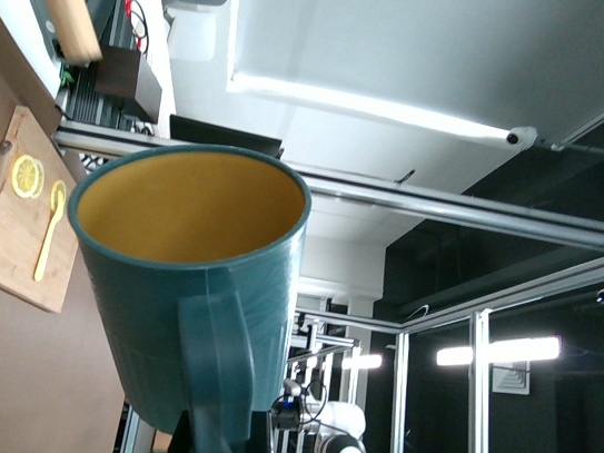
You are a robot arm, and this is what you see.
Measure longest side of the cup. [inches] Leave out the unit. 4.3
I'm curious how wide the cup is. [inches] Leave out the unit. 2.5
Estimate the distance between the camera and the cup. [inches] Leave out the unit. 7.3
